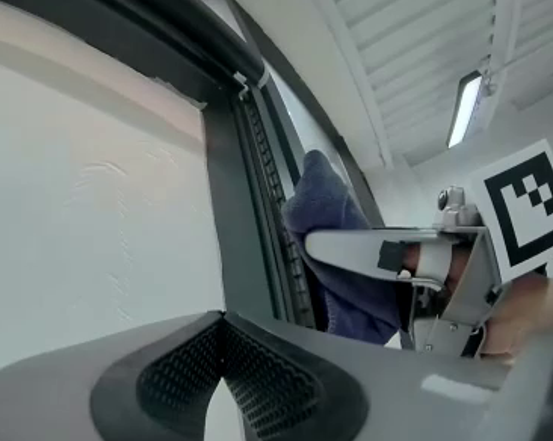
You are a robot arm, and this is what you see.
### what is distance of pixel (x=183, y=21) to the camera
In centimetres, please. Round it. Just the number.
17

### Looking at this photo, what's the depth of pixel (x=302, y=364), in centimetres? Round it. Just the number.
7

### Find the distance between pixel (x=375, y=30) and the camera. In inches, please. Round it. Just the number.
50

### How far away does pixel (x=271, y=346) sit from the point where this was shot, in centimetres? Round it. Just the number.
8

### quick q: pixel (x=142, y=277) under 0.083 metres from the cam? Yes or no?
No

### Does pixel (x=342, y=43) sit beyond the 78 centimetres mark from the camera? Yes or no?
Yes

